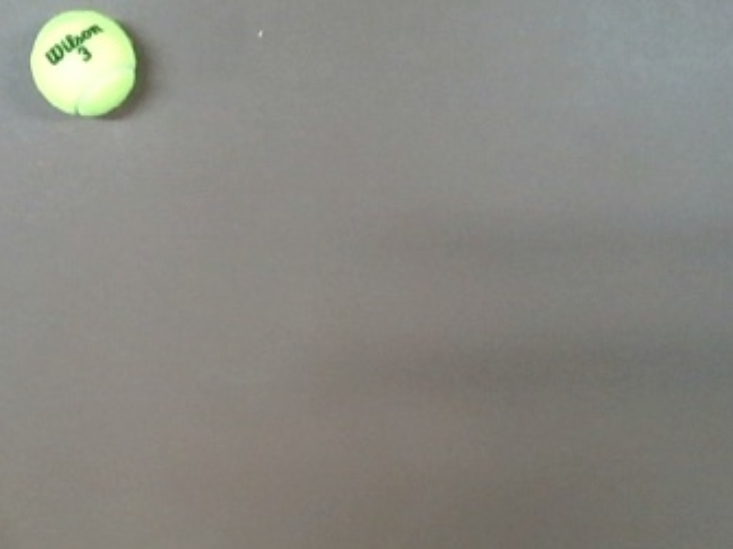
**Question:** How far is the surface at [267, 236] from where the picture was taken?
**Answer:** Approximately 62.7 cm

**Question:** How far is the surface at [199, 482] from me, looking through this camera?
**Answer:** Approximately 65.3 cm

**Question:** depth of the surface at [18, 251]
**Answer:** Approximately 60.1 cm

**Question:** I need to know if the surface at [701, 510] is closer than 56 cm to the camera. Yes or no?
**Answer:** No

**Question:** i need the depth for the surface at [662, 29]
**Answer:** Approximately 64.5 cm

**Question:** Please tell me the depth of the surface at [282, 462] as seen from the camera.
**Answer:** Approximately 66.0 cm

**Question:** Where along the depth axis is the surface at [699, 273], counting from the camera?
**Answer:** Approximately 68.3 cm

